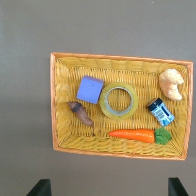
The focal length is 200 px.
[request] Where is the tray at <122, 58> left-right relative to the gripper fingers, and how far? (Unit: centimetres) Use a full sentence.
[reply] Centering the tool tip on the tray at <122, 58> calls for a sideways translation of 1.2 centimetres to the right.
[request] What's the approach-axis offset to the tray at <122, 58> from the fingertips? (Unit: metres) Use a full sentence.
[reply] Only counting the approach direction, the tray at <122, 58> is forward of the fingertip plane by 0.396 metres.
